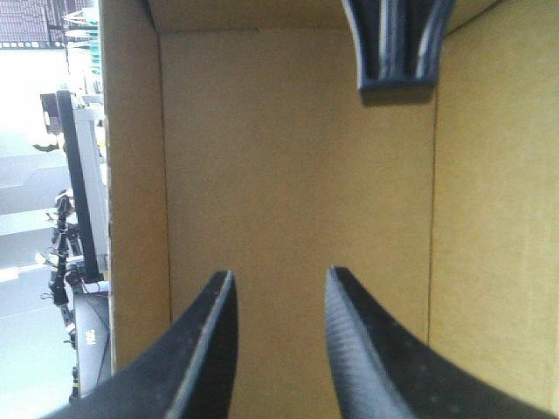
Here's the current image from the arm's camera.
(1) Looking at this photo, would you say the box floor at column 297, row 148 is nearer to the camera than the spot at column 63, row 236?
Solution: Yes
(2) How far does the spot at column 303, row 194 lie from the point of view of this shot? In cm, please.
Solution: 28.3 cm
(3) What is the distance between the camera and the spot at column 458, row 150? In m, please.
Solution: 0.254 m
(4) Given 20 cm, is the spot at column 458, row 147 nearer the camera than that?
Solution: No
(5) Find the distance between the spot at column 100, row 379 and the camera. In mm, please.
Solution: 1549 mm
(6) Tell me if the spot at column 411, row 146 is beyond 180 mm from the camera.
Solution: Yes
